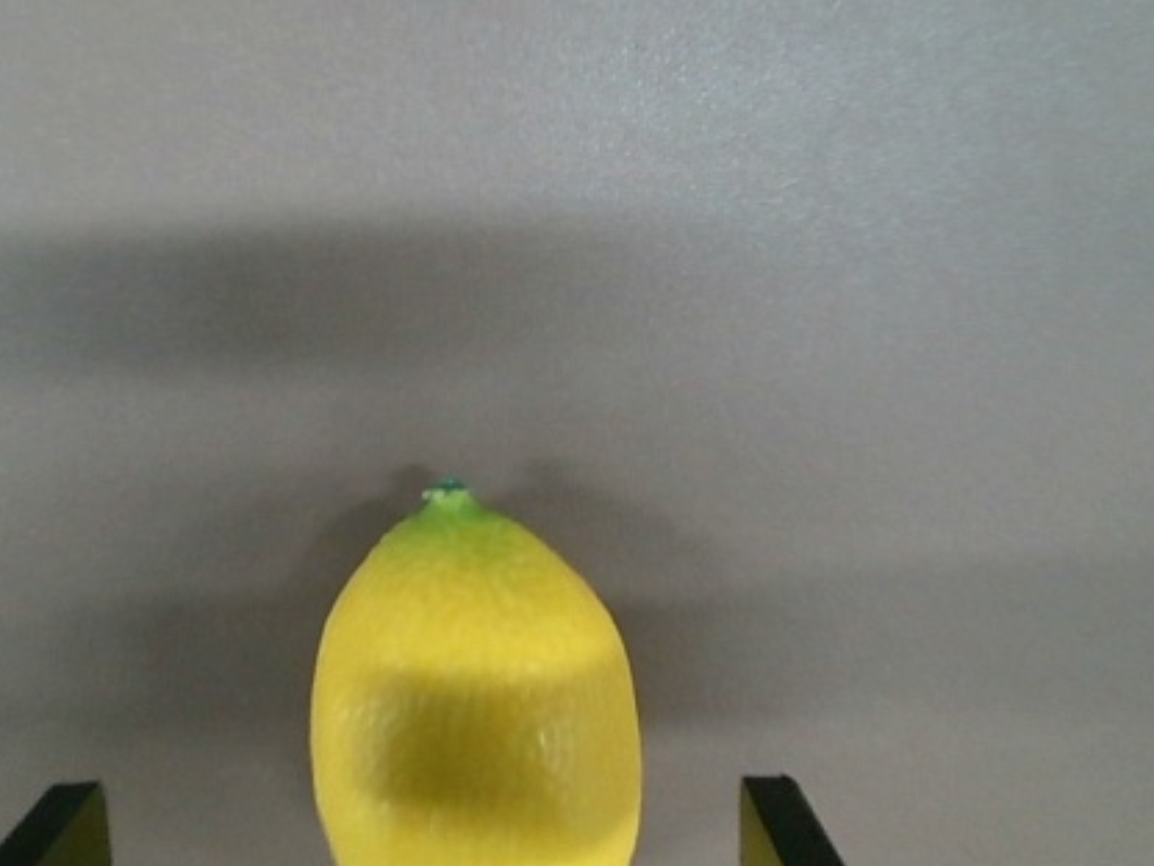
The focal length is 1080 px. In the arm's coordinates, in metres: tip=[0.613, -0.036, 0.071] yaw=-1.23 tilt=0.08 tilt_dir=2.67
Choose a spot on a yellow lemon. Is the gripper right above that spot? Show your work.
Yellow lemon: pixel (475, 734)
Going straight down, the gripper lands at: (437, 746)
Error right in the picture ≈ 0.006 m
Error up in the picture ≈ 0.001 m
Picture right, in the arm's axes = (cos(yaw), sin(yaw)) = (cos(-1.23), sin(-1.23)) = (0.334, -0.942)
Picture up, in the arm's axes = (-sin(yaw), cos(yaw)) = (0.942, 0.334)
Move = error right × picture right + error up × picture up = 0.006 × (0.334, -0.942) + 0.001 × (0.942, 0.334) = (0.003, -0.005) m
Target = tip + move = (0.613, -0.036) + (0.003, -0.005) = (0.616, -0.041) m
Length of the move = √(0.003² + (-0.005)²) = 0.006 m
Lined up (within 0.02 m)? 0.006 < 0.02, so yes
